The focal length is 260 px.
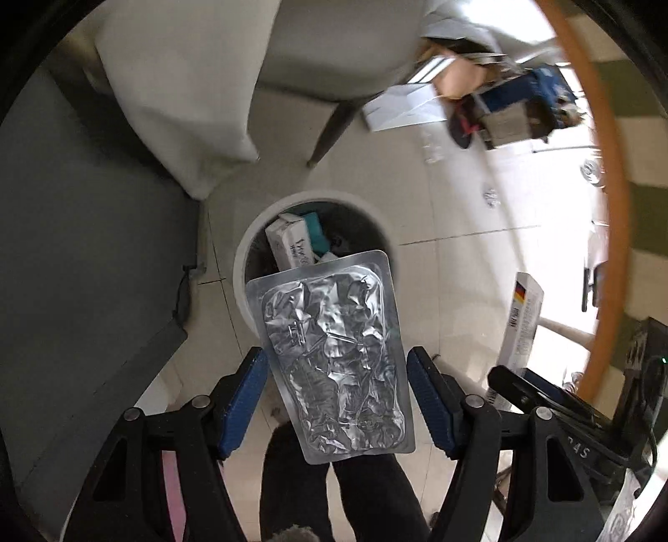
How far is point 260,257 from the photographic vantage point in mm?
417

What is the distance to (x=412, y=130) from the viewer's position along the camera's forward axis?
2.011ft

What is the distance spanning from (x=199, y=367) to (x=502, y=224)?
3.503 ft

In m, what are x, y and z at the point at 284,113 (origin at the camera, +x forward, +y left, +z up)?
(0.532, 0.126, 0.419)

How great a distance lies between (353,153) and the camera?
1.945 ft

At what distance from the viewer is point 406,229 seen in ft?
2.190

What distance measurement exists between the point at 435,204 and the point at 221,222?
575 millimetres

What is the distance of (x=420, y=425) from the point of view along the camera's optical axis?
84.8 centimetres

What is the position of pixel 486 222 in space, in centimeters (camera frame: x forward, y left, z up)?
(73.2, -50.6, 19.7)

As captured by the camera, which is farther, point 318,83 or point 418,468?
point 418,468

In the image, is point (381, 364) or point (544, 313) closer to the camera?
point (381, 364)

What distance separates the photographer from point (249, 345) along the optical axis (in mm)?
622

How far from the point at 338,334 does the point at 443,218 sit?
692 mm

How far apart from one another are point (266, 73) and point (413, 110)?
1.919 ft

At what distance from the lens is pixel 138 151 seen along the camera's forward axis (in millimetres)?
224

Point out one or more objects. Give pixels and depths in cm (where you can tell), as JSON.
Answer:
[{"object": "crumpled silver blister pack", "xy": [334, 359], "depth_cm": 11.1}, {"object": "round white trash bin", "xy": [246, 250], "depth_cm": 33.8}, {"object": "white carton", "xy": [290, 246], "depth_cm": 35.7}, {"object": "dark grey mat", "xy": [84, 250]}]

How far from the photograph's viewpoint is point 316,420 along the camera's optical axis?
0.111 meters

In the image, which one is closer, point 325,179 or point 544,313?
point 325,179
